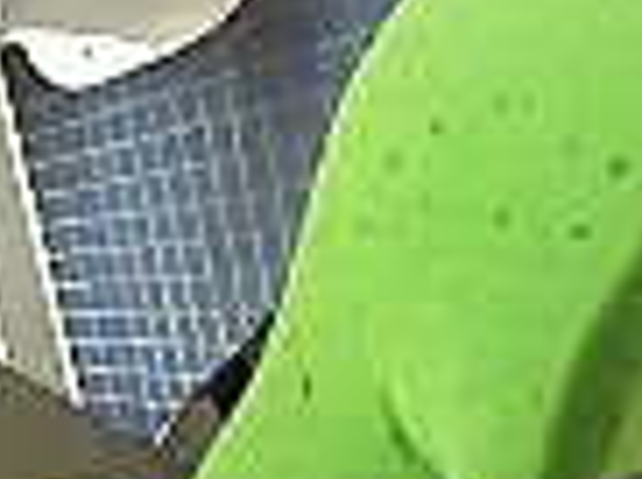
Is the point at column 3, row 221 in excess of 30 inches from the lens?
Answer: yep
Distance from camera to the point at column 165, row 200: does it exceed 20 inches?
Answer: yep
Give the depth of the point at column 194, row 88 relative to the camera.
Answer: 33.6 inches
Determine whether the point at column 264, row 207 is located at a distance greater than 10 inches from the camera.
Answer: yep
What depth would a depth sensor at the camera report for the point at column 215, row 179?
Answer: 33.9 inches
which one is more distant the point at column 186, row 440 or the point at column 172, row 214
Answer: the point at column 172, row 214
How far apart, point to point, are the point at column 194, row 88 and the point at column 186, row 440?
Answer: 19.6 inches
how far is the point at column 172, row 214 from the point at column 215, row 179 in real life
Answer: 4.4 inches
